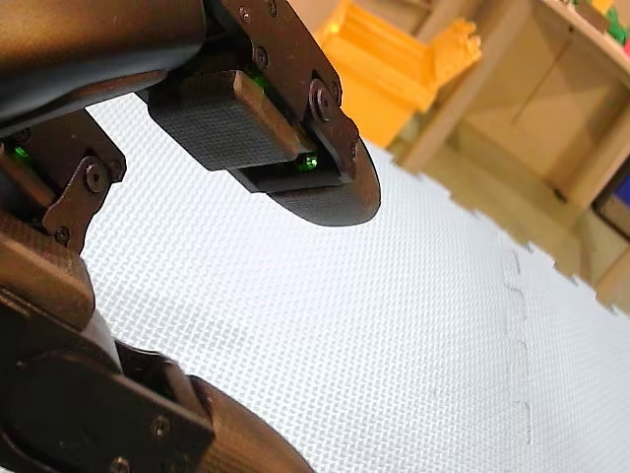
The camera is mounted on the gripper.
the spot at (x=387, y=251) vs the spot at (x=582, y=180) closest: the spot at (x=387, y=251)
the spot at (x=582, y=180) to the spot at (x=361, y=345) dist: 224.4 cm
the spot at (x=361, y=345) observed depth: 34.4 cm
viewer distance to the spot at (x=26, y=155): 11.2 cm
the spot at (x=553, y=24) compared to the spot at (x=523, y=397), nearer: the spot at (x=523, y=397)
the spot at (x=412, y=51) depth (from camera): 180.4 cm
